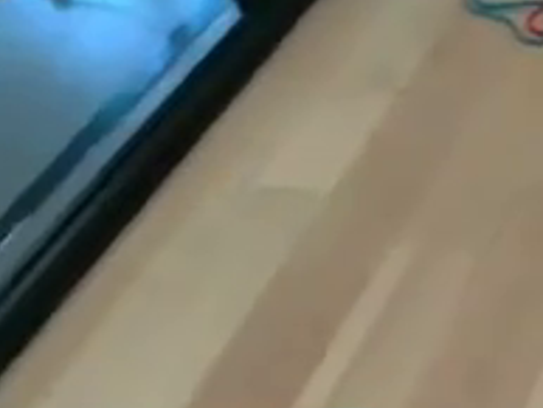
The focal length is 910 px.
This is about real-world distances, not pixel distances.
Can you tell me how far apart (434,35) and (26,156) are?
6.612 feet

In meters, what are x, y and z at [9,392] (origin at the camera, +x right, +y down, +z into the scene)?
(-0.113, 0.086, 0.441)

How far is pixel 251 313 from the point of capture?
0.427 m

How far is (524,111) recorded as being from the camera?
47.0 centimetres

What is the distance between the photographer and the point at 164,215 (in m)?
0.503

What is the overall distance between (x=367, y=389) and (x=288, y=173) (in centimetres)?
15.6

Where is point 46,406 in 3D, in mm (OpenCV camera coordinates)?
(-95, 90, 427)

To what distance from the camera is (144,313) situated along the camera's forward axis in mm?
450

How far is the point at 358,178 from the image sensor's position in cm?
47.4

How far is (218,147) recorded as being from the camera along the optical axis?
0.532 meters

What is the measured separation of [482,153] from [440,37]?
0.377 feet

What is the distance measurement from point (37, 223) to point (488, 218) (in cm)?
24.1

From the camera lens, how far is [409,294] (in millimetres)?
402

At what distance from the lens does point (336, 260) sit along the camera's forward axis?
435 mm

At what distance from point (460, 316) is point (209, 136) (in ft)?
0.694

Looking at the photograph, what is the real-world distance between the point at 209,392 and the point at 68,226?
0.134m

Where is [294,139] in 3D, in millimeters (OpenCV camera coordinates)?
(15, -34, 517)

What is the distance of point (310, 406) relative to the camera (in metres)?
0.375
